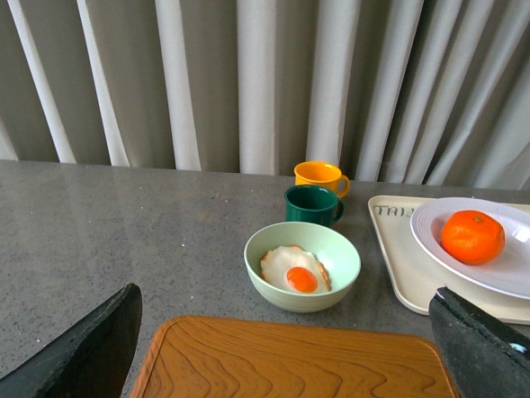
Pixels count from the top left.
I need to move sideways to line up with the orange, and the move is 27.4 cm to the right.
